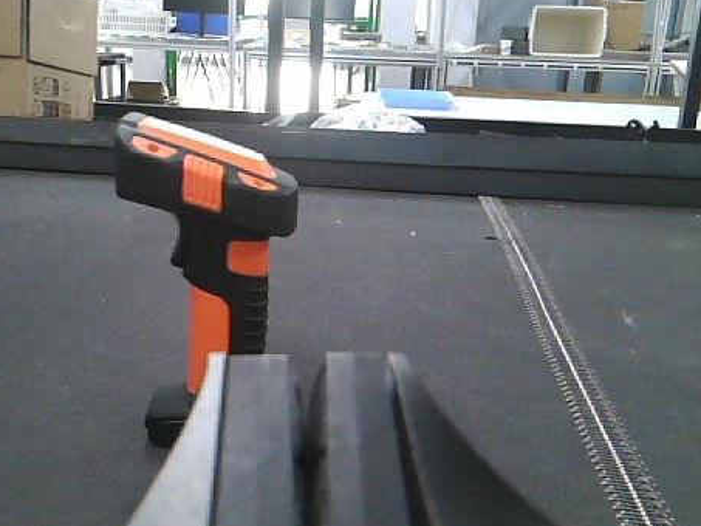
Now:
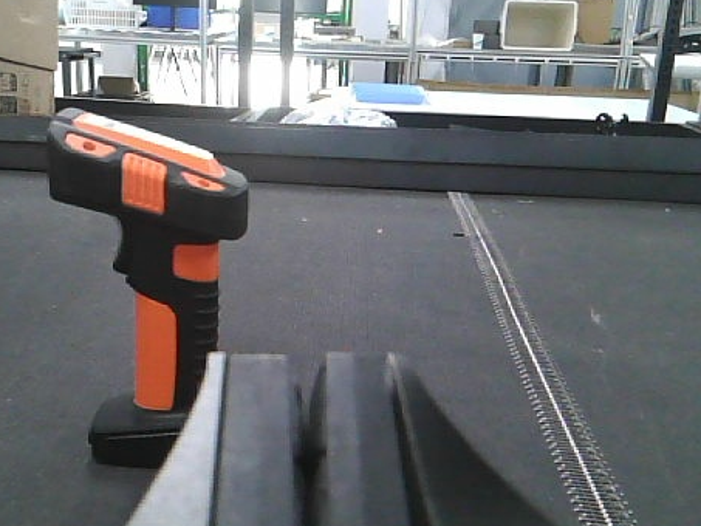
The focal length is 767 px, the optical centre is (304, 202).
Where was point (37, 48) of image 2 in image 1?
[78, 54]
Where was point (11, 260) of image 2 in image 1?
[59, 257]
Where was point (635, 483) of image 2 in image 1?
[667, 475]
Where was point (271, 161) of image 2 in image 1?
[305, 165]
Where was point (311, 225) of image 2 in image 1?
[346, 227]
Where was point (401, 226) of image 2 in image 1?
[434, 229]
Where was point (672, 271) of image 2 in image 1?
out of view
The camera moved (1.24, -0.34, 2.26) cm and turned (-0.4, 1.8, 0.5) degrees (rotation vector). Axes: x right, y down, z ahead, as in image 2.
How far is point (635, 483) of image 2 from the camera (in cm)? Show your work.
Match in image 1: (667, 475)
Lens distortion: small
Corrected for the turn = (667, 475) rotated by (0.4, -1.8, -0.5) degrees = (639, 462)
Parallax in y = 462 - 483 = -21 px
Pixels from centre = 462 - 202 = 260 px
Depth = (focal length * move down - pixels from centre * move ahead) / parallax = (767 * (-0.34) - 260 * 2.26) / (-21) = (-260.78 - 587.6) / (-21) = -848.38 / (-21) = 40.4 cm
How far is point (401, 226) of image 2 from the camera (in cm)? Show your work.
Match in image 1: (434, 229)
Lens distortion: small
Corrected for the turn = (434, 229) rotated by (0.4, -1.8, -0.5) degrees = (410, 222)
Parallax in x = 410 - 401 = 9 px, too small to triangulate
Depth ≈ 87.7 cm
